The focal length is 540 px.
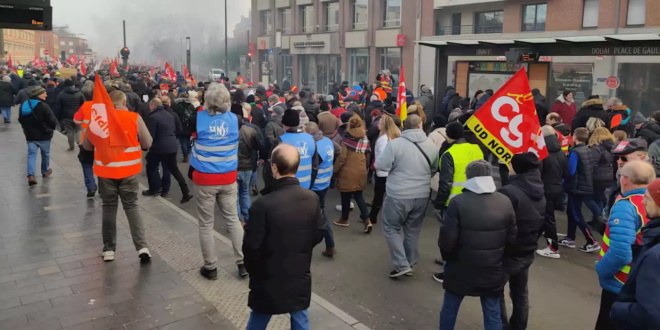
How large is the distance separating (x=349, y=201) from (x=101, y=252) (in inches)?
140

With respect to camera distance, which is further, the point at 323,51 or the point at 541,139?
the point at 323,51

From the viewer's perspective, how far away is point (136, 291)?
212 inches

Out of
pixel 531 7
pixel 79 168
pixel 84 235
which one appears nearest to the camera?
pixel 84 235

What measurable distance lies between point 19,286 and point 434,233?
5364 millimetres

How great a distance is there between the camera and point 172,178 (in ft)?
39.8

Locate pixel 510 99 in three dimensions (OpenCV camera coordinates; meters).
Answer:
(1.82, -0.66, 5.48)

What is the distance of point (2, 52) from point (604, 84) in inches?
666

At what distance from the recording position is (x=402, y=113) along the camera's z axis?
910 cm

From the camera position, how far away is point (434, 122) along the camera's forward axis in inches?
335

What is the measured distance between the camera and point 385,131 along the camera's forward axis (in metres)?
7.68

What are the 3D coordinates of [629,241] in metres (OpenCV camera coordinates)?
(2.03, 0.51, 3.67)

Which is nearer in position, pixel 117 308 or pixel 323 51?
pixel 117 308

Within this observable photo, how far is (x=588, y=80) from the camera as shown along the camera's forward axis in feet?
58.6

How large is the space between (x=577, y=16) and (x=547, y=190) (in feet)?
60.9

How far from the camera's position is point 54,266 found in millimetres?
6031

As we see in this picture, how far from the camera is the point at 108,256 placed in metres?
6.19

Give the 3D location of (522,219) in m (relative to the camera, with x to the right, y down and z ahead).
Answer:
(1.59, 0.45, 4.49)

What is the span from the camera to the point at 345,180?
25.9 ft

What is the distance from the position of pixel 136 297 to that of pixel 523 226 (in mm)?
3619

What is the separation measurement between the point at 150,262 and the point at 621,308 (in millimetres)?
4917

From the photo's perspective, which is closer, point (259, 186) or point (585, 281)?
point (585, 281)

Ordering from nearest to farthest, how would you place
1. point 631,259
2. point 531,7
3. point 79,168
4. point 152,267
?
point 631,259
point 152,267
point 79,168
point 531,7
